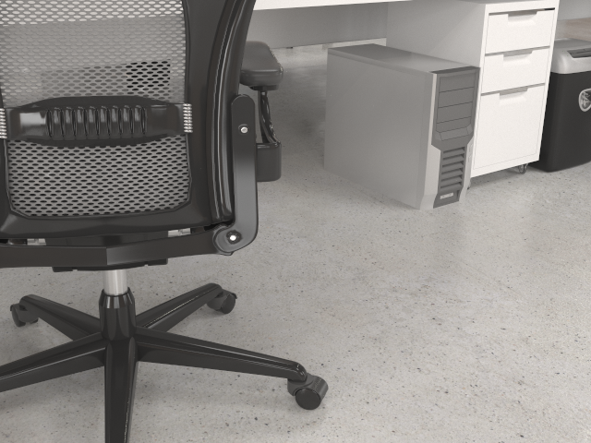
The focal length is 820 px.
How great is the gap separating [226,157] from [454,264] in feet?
3.76

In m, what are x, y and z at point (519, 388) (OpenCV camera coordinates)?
(0.47, 0.35, 1.70)

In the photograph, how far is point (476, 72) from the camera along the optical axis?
262cm

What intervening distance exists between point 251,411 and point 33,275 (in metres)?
0.85

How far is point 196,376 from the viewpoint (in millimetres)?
1732

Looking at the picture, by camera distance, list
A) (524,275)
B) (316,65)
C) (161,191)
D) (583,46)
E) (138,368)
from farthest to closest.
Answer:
(316,65), (583,46), (524,275), (138,368), (161,191)

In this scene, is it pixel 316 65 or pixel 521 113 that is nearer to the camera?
pixel 521 113

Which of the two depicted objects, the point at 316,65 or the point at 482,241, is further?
the point at 316,65

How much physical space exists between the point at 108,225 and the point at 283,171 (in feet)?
5.95

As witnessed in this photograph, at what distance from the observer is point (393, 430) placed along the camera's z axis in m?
1.56

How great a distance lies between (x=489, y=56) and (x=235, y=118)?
5.37 feet

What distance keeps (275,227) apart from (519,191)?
0.93 m

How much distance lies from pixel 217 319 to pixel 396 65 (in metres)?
1.12

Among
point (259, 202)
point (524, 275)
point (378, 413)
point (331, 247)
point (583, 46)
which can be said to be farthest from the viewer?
point (583, 46)

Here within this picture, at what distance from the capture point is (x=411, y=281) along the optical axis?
2171 millimetres

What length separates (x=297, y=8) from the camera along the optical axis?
3244 mm

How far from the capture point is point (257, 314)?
1.99 meters

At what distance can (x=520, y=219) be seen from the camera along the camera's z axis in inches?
103

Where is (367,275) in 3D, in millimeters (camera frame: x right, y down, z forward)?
(194, 146, 2206)

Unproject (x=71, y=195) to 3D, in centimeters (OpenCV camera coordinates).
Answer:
(-34, -4, 126)

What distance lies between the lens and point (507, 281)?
2.19m

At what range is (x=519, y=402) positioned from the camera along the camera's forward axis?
5.41ft

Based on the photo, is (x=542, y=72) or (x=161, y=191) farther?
(x=542, y=72)
